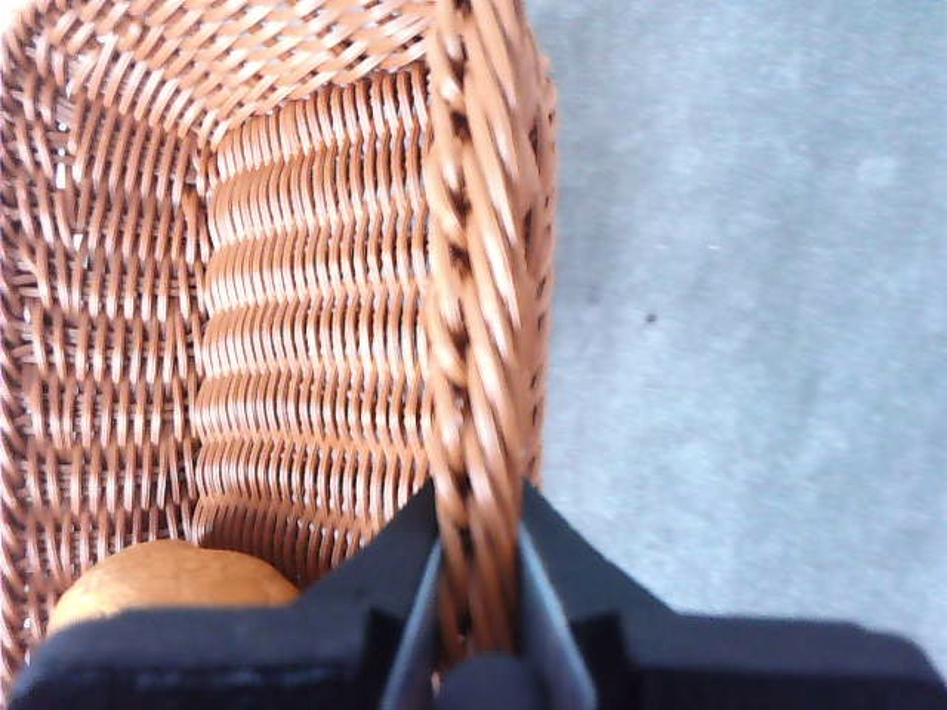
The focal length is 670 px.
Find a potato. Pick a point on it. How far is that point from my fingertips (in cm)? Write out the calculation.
Where the fingertips would meet: pixel (484, 481), depth: about 13.4 cm
Potato: pixel (170, 582), depth: about 16.9 cm
Forward = object depth - fingertip depth = 16.9 - 13.4 = 3.5 cm
Right of the fingertips: about -7.9 cm
Down from the fingertips: about 3.2 cm
Total distance = sqrt(forward^2 + right^2 + down^2) = sqrt(3.5^2 + (-7.9)^2 + 3.2^2) = 9.2 cm
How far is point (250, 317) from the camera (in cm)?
21.6
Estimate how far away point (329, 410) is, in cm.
18.3
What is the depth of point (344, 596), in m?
0.082
